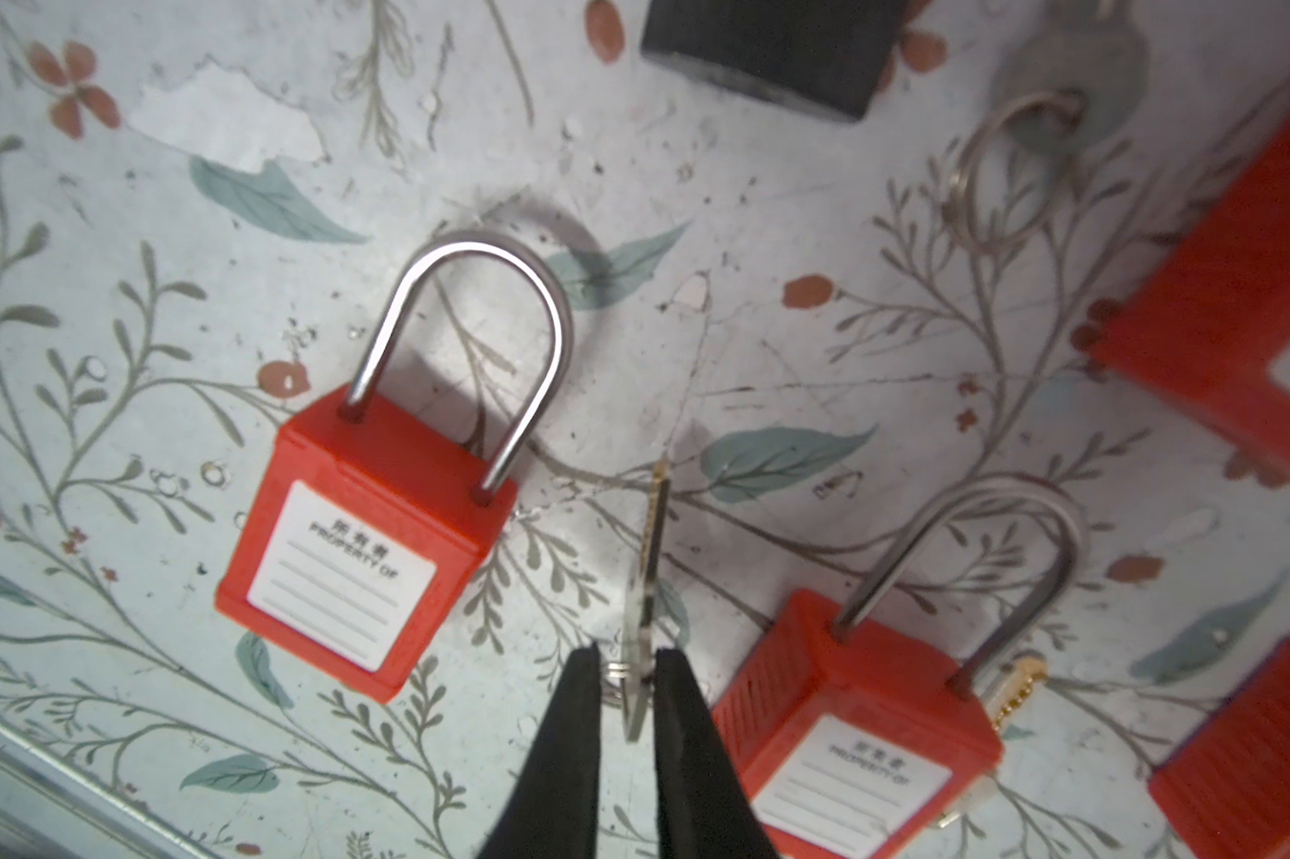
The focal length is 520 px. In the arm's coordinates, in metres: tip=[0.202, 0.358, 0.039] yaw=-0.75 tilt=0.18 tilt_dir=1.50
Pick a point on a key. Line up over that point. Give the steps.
Key: at (1087, 59)
Going straight down, the gripper lands at: (627, 649)
Gap right in the image ≈ 0.064 m
Gap up in the image ≈ 0.095 m
Image right, in the arm's axes = (cos(yaw), sin(yaw)) = (cos(-0.75), sin(-0.75)) = (0.732, -0.682)
Image up, in the arm's axes = (-sin(yaw), cos(yaw)) = (0.682, 0.732)
Move = gap right × image right + gap up × image up = 0.064 × (0.732, -0.682) + 0.095 × (0.682, 0.732) = (0.112, 0.026) m
Target = tip + move = (0.202, 0.358) + (0.112, 0.026) = (0.314, 0.384) m
Length of the move = √(0.112² + 0.026²) = 0.115 m
Lined up to begin with (within 0.02 m)? 0.115 ≥ 0.02, so no
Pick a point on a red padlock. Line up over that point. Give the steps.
Red padlock: at (381, 512)
Going straight down, the gripper lands at: (627, 649)
Gap right in the image ≈ -0.041 m
Gap up in the image ≈ 0.032 m
Image right, in the arm's axes = (cos(yaw), sin(yaw)) = (cos(-0.75), sin(-0.75)) = (0.732, -0.682)
Image up, in the arm's axes = (-sin(yaw), cos(yaw)) = (0.682, 0.732)
Move = gap right × image right + gap up × image up = -0.041 × (0.732, -0.682) + 0.032 × (0.682, 0.732) = (-0.008, 0.051) m
Target = tip + move = (0.202, 0.358) + (-0.008, 0.051) = (0.194, 0.409) m
Length of the move = √((-0.008)² + 0.051²) = 0.052 m
Lined up to begin with (within 0.02 m)? 0.052 ≥ 0.02, so no
